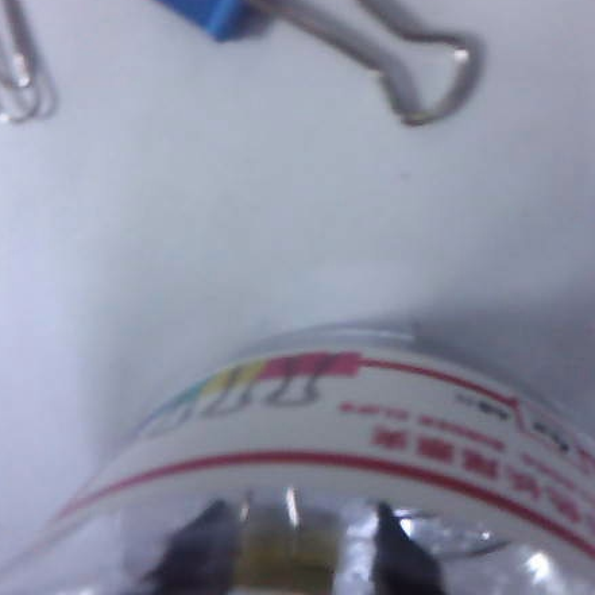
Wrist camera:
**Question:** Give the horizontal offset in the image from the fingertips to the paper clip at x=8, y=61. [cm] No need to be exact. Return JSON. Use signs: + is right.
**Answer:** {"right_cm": -5}

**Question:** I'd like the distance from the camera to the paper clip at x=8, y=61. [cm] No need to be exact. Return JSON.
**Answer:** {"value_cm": 10}

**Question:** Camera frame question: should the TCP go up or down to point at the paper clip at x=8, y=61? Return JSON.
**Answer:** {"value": "up"}

